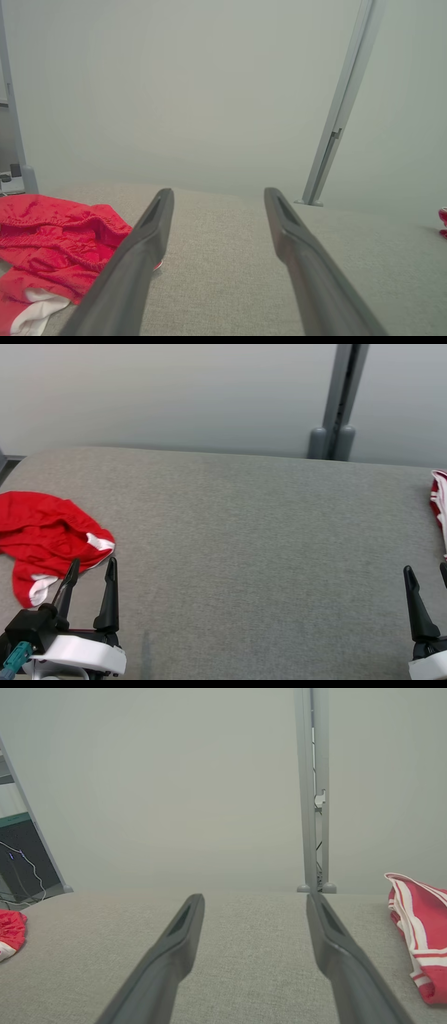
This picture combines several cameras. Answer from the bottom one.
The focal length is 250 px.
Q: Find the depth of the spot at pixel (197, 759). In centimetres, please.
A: Estimated at 71.7 centimetres.
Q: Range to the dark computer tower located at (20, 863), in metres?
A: Depth: 1.364 metres.
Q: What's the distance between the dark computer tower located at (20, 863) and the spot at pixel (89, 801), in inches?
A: ~29.8 inches
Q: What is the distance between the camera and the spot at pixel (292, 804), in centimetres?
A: Looks like 67.3 centimetres.
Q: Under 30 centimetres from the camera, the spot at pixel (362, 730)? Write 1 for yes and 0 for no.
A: 0
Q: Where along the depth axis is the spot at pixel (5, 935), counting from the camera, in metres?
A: 0.425 metres or so.
